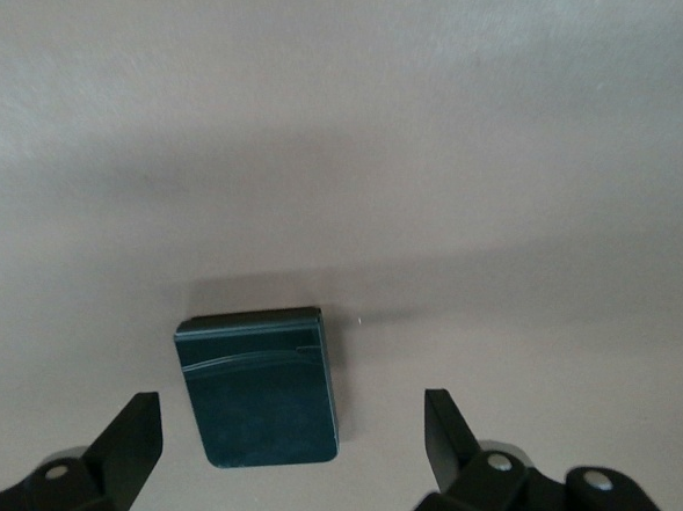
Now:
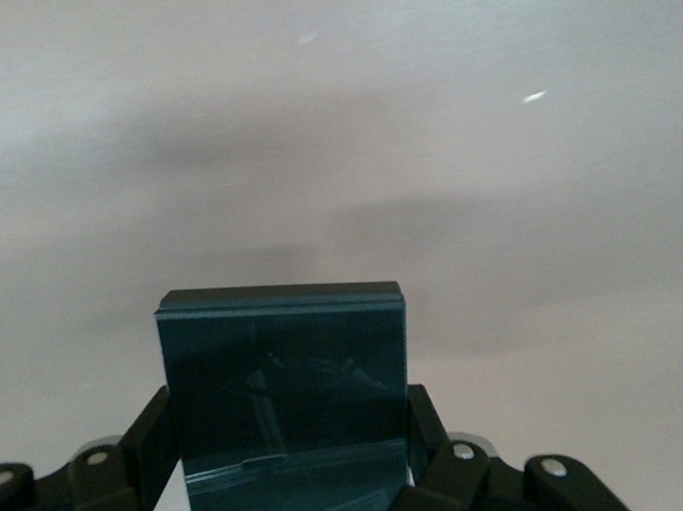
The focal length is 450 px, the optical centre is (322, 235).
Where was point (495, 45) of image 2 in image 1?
out of view
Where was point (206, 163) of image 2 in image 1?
[584, 62]
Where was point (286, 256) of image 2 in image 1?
[641, 177]
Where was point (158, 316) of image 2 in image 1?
moved
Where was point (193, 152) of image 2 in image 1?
[573, 47]
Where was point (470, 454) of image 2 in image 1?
on the gripper
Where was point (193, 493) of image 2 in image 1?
moved
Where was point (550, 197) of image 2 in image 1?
out of view
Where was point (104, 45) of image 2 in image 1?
out of view
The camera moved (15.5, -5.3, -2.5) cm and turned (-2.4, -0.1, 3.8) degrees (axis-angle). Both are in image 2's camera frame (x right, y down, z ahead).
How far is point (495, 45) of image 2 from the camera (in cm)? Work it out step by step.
In image 1: out of view, so can't triangulate
Estimated depth: about 18.2 cm
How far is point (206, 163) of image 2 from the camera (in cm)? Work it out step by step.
In image 1: (584, 62)
Lens distortion: small
Without the rotation = (584, 62) rotated by (2.4, 0.1, -3.8) degrees = (577, 22)
Shift in x = 577 - 206 = 371 px
Pixels from centre = 577 - 322 = 255 px
Depth = (focal length * move right - pixels from centre * move ahead) / shift = (450 * 15.5 - 255 * (-2.5)) / 371 = (6975 - (-637.5)) / 371 = 7612.5 / 371 = 20.5 cm
